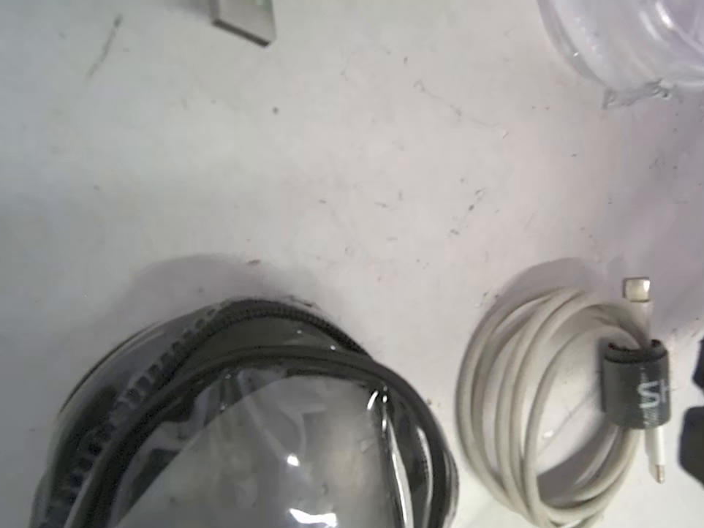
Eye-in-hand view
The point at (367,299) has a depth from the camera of 12.8 cm.
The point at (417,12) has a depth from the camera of 13.1 cm.
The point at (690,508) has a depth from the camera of 17.4 cm.
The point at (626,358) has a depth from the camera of 14.3 cm.
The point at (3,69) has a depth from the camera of 10.5 cm.
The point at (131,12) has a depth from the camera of 11.1 cm.
